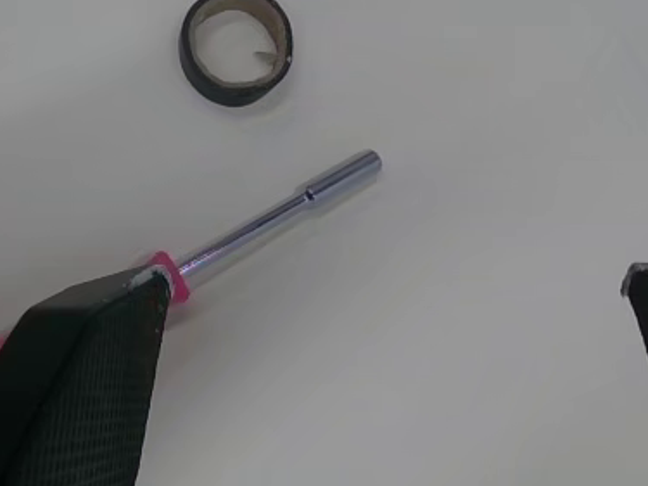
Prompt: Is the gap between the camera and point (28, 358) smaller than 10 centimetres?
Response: Yep

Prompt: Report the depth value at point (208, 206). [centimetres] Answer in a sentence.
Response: That's 23.8 centimetres.

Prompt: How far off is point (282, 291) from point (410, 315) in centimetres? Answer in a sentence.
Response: I get 5.1 centimetres.

